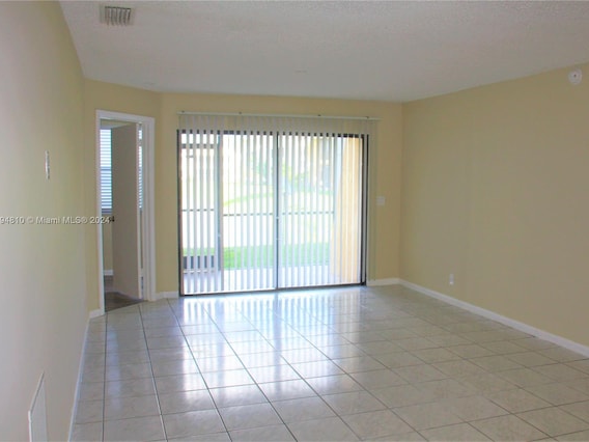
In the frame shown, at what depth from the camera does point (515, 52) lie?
4.07m

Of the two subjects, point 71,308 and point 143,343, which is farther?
point 143,343

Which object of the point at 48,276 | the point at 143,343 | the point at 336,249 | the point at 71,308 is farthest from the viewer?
the point at 336,249

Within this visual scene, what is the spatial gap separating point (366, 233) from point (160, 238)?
2722 mm

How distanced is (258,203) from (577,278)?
12.2 feet

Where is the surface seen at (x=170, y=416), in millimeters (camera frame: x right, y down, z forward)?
(-783, 1237, 3382)

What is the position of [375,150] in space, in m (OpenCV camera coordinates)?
(1.10, -0.94, 7.12)

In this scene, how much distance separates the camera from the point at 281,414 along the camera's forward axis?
11.2 ft

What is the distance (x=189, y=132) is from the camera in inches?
253

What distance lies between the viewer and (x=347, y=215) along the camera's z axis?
7.14 meters

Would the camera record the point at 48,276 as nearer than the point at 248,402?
Yes

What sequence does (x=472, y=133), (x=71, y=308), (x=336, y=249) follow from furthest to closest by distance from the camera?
(x=336, y=249) > (x=472, y=133) > (x=71, y=308)

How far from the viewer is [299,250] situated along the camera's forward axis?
22.9 feet

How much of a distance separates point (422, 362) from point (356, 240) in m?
3.06

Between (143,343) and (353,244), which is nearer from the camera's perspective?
(143,343)

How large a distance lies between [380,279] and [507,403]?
12.6 ft

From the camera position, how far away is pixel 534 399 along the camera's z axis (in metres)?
3.59

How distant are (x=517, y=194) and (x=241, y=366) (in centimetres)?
311

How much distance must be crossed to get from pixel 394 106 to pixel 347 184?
49.1 inches

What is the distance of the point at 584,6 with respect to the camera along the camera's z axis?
296 centimetres

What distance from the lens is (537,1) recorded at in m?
2.89

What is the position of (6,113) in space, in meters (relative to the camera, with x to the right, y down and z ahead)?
(-0.84, -0.32, 1.58)

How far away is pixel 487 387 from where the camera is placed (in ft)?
12.5
